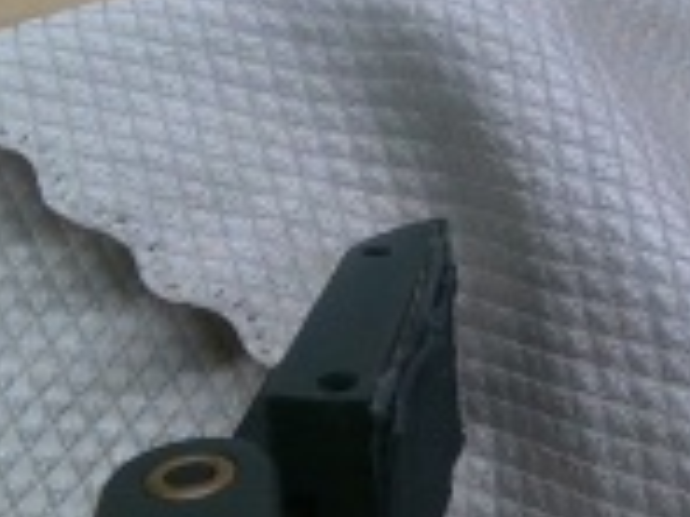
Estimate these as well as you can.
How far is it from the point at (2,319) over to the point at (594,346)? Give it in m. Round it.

roughly 0.06 m

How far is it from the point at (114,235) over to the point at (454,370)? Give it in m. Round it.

roughly 0.04 m

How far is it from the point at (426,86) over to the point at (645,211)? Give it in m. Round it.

roughly 0.03 m

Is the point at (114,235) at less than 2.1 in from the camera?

no

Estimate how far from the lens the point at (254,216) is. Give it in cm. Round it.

12 cm or so.

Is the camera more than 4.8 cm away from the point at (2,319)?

yes

